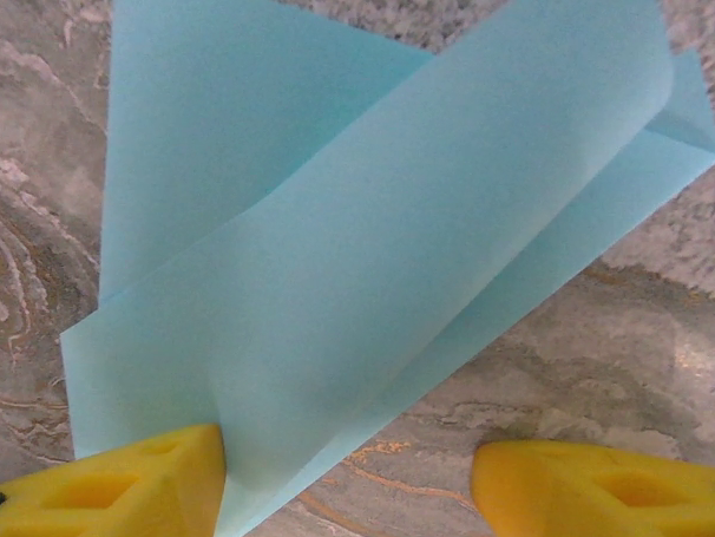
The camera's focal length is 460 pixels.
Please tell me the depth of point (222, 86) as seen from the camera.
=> I'd say 6.7 centimeters.
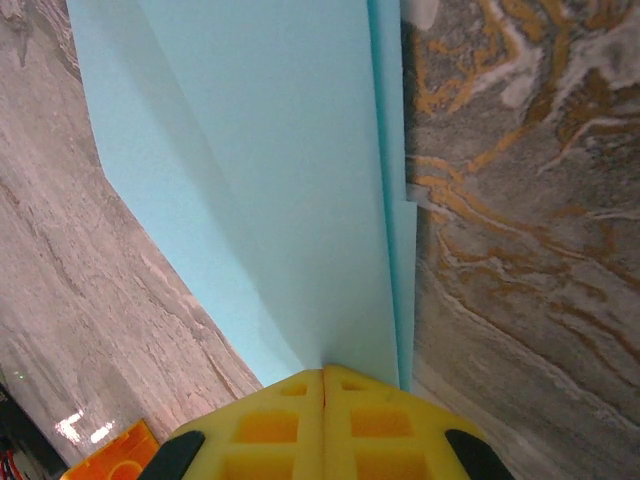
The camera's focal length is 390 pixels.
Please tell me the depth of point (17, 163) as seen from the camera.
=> I'd say 16.1 centimeters.
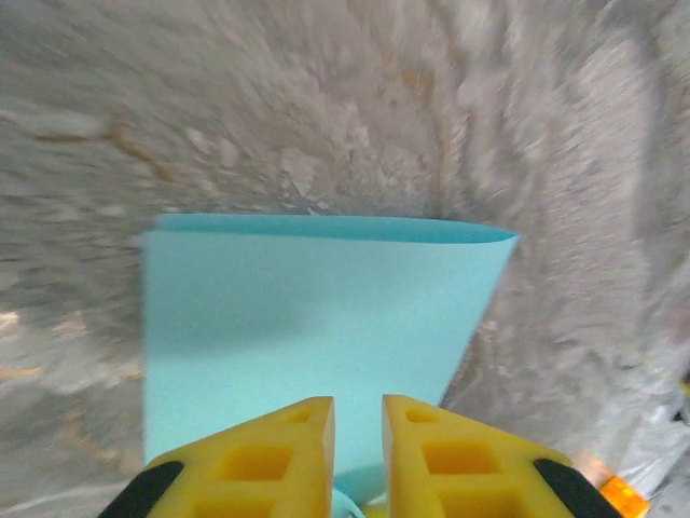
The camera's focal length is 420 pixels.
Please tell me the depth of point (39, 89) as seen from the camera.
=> I'd say 6.3 centimeters.
